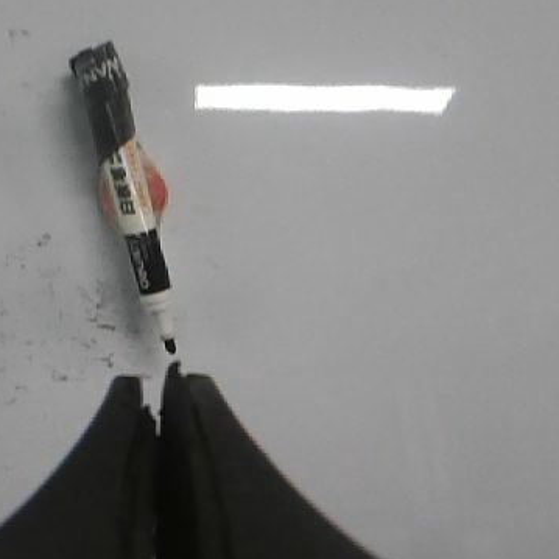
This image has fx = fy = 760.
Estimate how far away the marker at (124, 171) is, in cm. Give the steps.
Actual size ≈ 13.2 cm
Endpoints: (92, 49), (173, 352)
Apparent size = sqrt((173 - 92)^2 + (352 - 49)^2) = 314 px
Distance from the camera = focal length * actual size / apparent size = 760 * 13.2 / 314 = 31.9 cm
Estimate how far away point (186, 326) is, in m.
0.357
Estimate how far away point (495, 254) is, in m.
0.354
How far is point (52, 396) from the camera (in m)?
0.361
